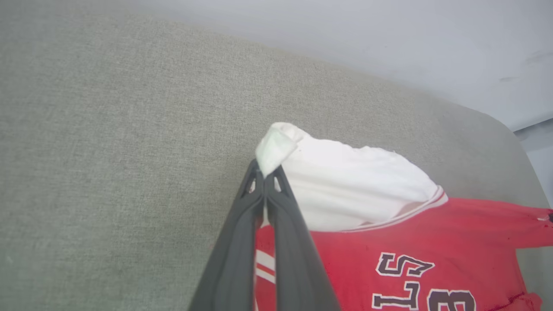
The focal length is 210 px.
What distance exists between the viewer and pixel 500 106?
0.70 m

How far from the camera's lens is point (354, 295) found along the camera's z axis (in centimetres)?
20.2

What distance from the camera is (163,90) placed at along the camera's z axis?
0.728 ft

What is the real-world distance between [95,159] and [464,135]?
0.56 metres

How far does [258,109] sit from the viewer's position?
0.822ft

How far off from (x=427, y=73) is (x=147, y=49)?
0.66m

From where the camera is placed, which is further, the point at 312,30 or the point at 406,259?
the point at 312,30

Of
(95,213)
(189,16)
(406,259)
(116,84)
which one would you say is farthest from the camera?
(189,16)

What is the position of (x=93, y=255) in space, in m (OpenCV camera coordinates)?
(-0.133, 0.079, 0.150)

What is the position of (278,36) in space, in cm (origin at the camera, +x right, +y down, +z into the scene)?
(0.8, -24.5, 46.0)

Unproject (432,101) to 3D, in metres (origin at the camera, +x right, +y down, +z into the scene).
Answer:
(0.307, -0.092, 0.409)

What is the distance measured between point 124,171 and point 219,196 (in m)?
0.08

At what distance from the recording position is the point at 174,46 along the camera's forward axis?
25.6 cm

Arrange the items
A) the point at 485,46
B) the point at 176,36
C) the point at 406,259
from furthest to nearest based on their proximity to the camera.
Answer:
the point at 485,46 → the point at 176,36 → the point at 406,259

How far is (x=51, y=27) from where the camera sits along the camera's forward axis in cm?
21.6

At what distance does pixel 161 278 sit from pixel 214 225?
53mm

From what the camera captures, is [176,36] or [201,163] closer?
[201,163]

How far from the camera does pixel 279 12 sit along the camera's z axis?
1.359 ft

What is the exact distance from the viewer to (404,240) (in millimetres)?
243

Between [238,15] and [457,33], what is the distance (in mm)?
479

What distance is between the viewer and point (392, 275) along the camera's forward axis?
8.83 inches

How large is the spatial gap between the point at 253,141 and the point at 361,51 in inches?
16.44

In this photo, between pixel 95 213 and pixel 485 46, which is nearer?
pixel 95 213
